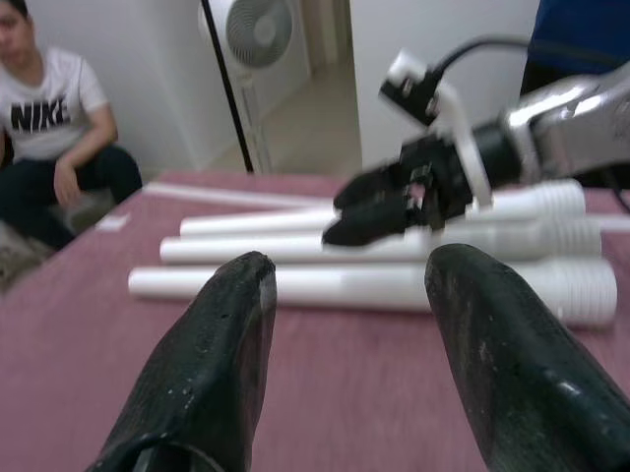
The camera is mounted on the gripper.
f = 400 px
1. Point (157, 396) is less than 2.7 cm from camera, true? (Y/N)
N
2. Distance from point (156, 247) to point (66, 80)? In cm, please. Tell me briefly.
distance from point (66, 80) to point (156, 247) is roughly 114.3 cm
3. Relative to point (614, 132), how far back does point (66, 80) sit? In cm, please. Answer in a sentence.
In this image, point (66, 80) is behind point (614, 132) by roughly 105.8 cm.
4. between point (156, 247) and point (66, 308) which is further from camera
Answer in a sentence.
Between point (66, 308) and point (156, 247), the one that lies farther from the camera is point (156, 247).
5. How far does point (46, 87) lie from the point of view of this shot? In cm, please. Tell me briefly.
The distance between the lens and point (46, 87) is 127.1 cm.
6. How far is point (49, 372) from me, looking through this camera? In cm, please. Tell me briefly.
The scene depth at point (49, 372) is 35.0 cm.
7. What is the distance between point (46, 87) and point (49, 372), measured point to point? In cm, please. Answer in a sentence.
The direct distance between point (46, 87) and point (49, 372) works out to 127.6 cm.
